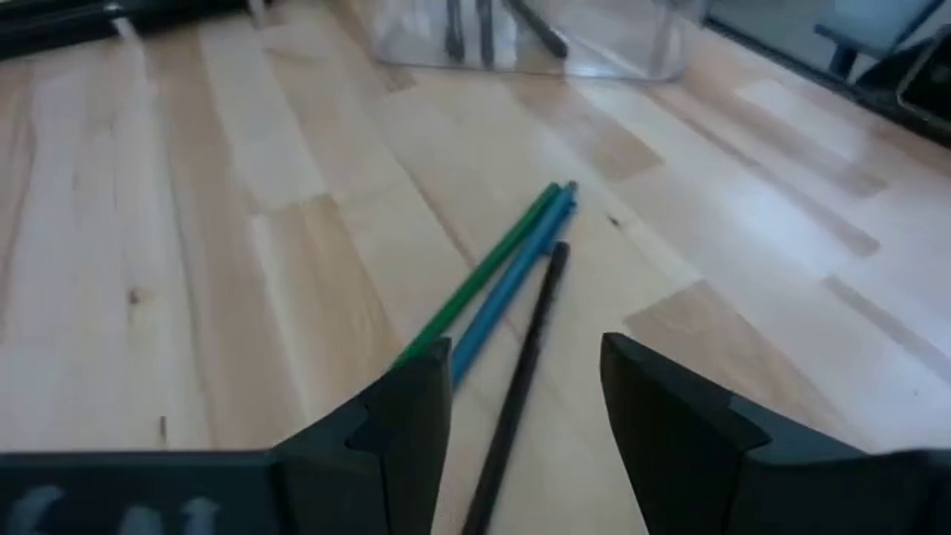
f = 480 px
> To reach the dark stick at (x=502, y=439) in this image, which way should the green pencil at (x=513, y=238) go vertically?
Down
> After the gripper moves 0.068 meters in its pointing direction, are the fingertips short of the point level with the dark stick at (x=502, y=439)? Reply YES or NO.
NO
